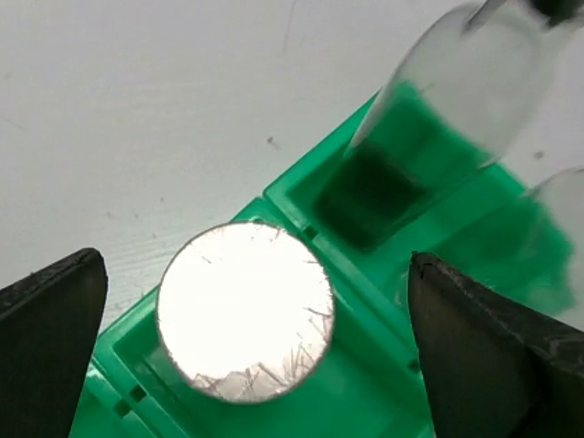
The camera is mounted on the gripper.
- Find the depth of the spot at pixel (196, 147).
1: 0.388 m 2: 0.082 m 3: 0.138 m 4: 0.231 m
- 1: 0.388 m
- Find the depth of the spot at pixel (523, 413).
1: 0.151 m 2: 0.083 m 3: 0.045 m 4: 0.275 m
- 2: 0.083 m
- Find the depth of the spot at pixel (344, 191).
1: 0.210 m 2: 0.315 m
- 2: 0.315 m
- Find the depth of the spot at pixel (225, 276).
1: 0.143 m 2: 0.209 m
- 2: 0.209 m
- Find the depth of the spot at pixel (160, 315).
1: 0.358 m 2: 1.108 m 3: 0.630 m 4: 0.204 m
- 4: 0.204 m
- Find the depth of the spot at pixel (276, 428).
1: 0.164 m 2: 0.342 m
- 2: 0.342 m
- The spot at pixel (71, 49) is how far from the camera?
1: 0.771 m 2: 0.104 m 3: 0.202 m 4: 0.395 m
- 4: 0.395 m
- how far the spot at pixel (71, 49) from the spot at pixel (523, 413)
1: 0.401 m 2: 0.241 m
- 1: 0.401 m
